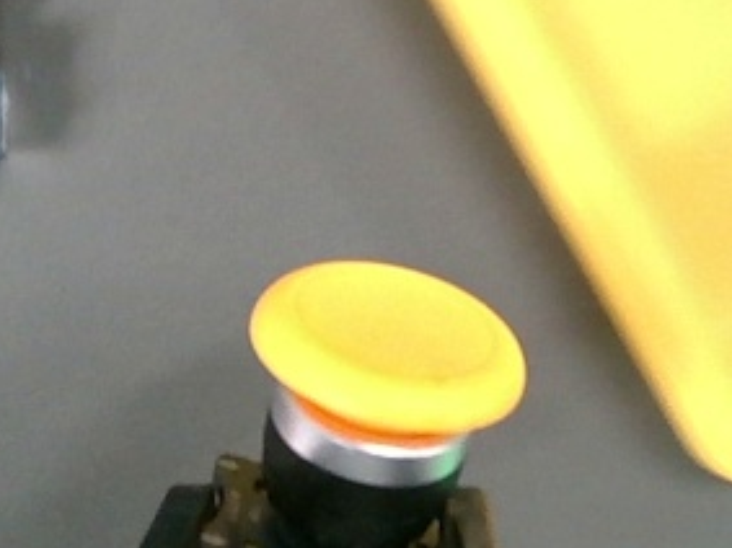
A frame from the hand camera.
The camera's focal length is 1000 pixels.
### Given 0.23 metres, is pixel x=399, y=487 nearer the camera than that?
a: Yes
b: No
a: Yes

### Okay, the yellow-capped button at pixel x=386, y=352 versus pixel x=531, y=24: which one's closer to the camera?
a: pixel x=531, y=24
b: the yellow-capped button at pixel x=386, y=352
b: the yellow-capped button at pixel x=386, y=352

### Pixel x=619, y=19 — depth?
a: 0.285 metres
b: 0.131 metres
a: 0.285 metres

### What is the distance between the camera and pixel x=536, y=319?
a: 0.179 metres
b: 0.318 metres
c: 0.101 metres
d: 0.057 metres
b: 0.318 metres

### Along the viewing direction, how far away is pixel x=257, y=208?
a: 0.555 metres
b: 0.163 metres
c: 0.301 metres
d: 1.023 metres
c: 0.301 metres

### does pixel x=58, y=394 exceed 0.5 metres in distance from the camera
a: No
b: Yes
a: No

### Estimate the distance that separates pixel x=531, y=24 and pixel x=399, y=487.
a: 0.095 metres
b: 0.181 metres
b: 0.181 metres

### Where along the depth axis is pixel x=596, y=536, counting from the camera?
a: 0.086 metres
b: 0.345 metres
c: 0.172 metres
d: 0.692 metres
b: 0.345 metres

